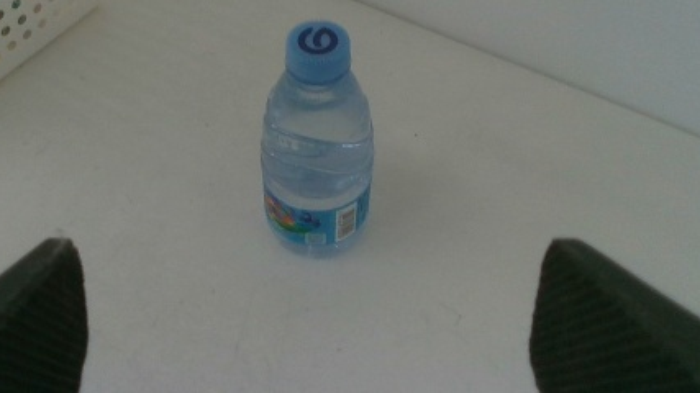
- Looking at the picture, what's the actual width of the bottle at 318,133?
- about 57 mm
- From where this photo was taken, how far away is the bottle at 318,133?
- about 373 mm
